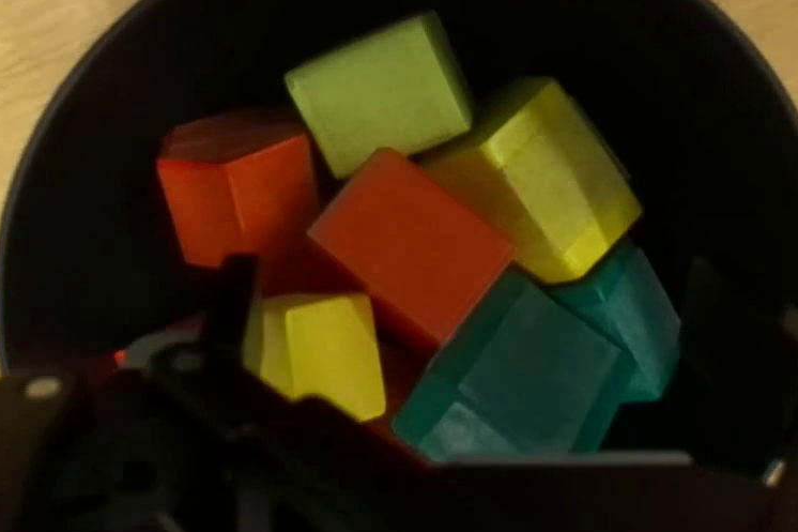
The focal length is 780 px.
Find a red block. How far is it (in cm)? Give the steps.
Location: (413, 244)
Opposite edges: (339, 194), (475, 306)
Size in the image = √((475 − 339)² + (306 − 194)²) = 176 px
Real size ≈ 3.8 cm
Depth = focal length × real size ÷ size in the image = 780 × 3.8 ÷ 176 = 16.8 cm
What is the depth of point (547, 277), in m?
0.18
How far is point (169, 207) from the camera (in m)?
0.18
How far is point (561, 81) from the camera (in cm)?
18.6
